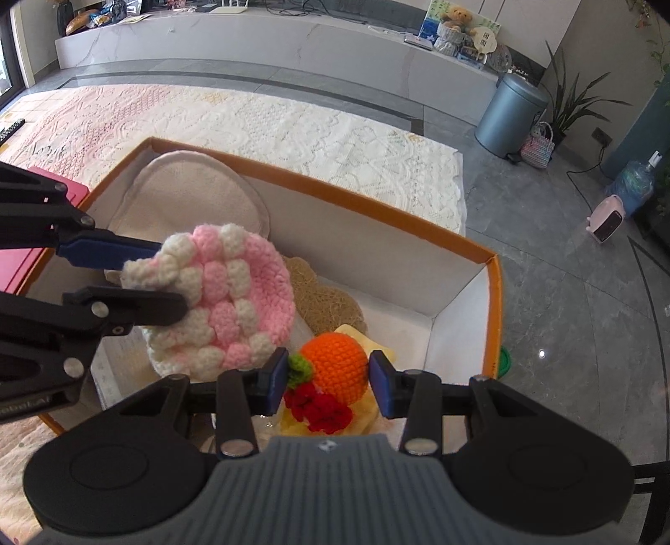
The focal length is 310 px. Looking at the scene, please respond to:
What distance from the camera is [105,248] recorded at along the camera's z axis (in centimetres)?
12.2

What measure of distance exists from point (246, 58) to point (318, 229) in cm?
169.7

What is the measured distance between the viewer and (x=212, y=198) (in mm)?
214

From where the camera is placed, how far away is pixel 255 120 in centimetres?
39.9

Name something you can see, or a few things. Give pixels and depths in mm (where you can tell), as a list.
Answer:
- straw mat (321, 302): 237 mm
- orange-rimmed white cardboard box (370, 241): 224 mm
- pink-and-white crocheted hat (226, 302): 154 mm
- orange crocheted ball (339, 367): 133 mm
- white lace cloth (293, 125)

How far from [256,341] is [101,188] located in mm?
161

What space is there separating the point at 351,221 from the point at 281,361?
124 mm

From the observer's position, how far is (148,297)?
115mm

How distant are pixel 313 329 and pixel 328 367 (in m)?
0.10

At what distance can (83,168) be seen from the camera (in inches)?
12.18

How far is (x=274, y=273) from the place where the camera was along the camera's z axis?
0.590 ft

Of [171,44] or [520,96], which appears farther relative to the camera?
[171,44]

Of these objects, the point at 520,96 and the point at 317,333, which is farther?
the point at 520,96

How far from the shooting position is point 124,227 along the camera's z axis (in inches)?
7.99

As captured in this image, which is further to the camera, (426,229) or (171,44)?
(171,44)

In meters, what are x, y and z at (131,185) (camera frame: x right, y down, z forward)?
(-0.157, -0.078, 0.203)

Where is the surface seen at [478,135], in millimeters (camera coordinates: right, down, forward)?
(733, -734, 1305)

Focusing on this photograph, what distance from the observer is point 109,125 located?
0.36m
